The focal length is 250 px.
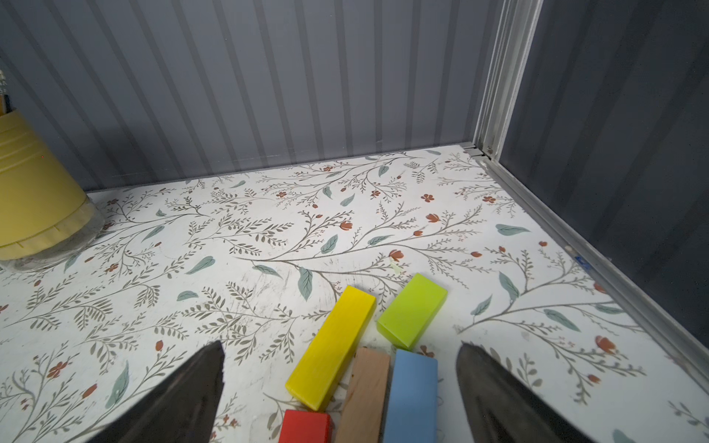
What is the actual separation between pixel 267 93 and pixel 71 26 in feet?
0.925

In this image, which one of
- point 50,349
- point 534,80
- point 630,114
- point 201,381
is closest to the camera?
point 201,381

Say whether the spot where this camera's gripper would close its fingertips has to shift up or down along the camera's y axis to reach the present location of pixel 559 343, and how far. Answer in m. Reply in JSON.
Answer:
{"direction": "down", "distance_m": 0.038}

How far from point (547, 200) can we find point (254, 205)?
1.397ft

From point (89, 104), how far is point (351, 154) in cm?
45.5

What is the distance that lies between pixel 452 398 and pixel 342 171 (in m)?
0.316

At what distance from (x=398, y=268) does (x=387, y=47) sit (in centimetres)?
32.8

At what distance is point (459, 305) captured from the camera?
0.706 ft

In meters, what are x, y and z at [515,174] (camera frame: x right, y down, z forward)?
(0.293, -0.067, 0.423)

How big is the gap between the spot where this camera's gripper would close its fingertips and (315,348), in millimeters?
105

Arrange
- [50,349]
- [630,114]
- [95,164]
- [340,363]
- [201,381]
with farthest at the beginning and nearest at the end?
[95,164] → [630,114] → [50,349] → [340,363] → [201,381]

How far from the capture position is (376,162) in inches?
16.76

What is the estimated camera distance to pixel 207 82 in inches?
16.08

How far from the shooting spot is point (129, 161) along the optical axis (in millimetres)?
478

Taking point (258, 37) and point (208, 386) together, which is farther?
point (258, 37)

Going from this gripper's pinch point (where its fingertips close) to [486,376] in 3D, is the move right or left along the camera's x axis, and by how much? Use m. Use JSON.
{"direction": "right", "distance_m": 0.044}

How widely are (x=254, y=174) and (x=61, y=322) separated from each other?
0.932 feet

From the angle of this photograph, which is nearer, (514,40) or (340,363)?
(340,363)

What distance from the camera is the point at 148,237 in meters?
0.334

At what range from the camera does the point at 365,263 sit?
262mm

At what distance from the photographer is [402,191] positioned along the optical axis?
35.3 centimetres

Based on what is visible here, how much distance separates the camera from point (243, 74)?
404 millimetres

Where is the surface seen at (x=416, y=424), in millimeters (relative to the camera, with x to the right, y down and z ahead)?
(43, 115, 146)

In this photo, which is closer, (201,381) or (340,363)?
(201,381)

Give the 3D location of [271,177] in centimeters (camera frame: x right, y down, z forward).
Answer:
(-12.3, -6.2, 42.2)

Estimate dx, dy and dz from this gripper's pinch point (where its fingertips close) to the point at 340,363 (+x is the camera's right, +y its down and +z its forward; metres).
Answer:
(-0.003, 0.048, 0.084)

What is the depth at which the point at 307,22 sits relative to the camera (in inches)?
14.48
